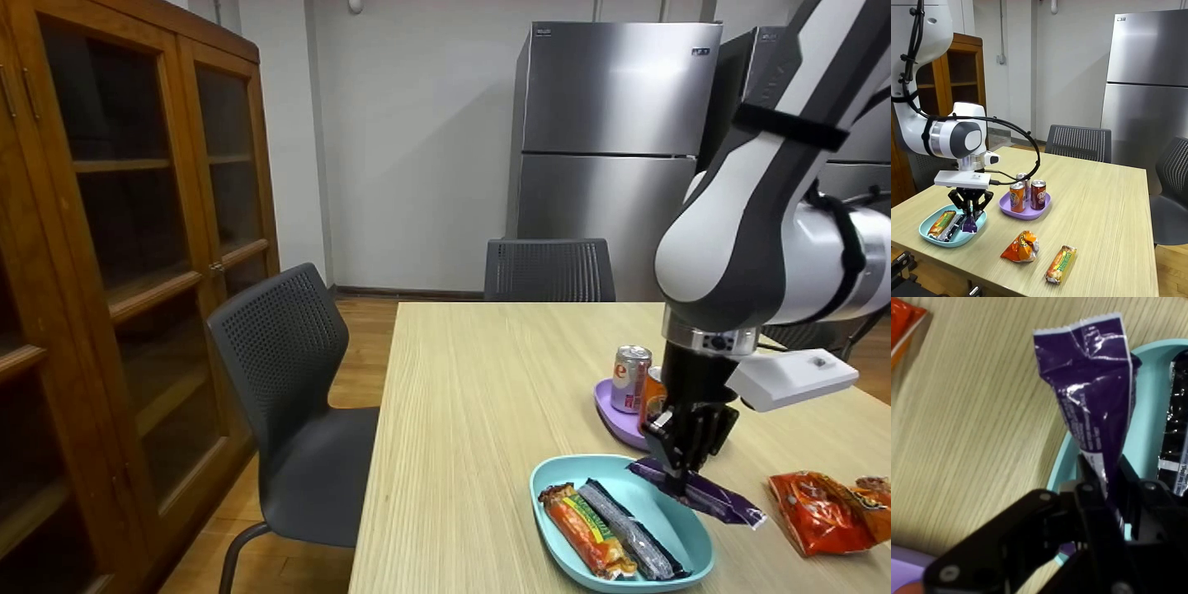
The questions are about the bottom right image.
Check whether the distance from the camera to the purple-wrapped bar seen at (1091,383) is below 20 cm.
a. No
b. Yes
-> b
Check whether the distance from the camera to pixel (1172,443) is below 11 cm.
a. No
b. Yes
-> a
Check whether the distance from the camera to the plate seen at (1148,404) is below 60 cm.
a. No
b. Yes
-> b
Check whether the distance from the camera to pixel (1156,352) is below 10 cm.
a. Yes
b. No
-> b
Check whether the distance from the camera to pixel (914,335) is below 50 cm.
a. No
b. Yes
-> b
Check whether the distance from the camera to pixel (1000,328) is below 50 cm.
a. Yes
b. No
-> a
